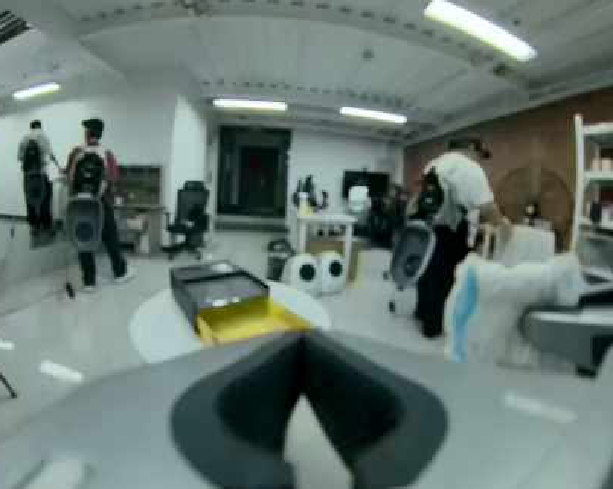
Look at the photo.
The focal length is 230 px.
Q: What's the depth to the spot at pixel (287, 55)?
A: 240.6 centimetres from the camera.
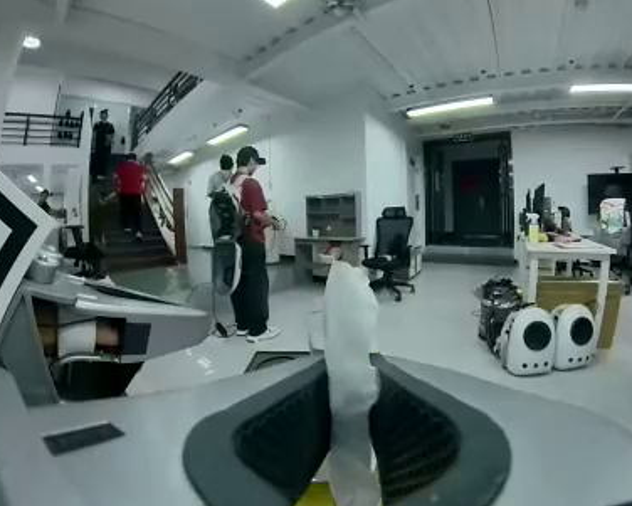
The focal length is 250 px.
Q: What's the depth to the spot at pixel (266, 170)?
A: 416.5 centimetres from the camera.
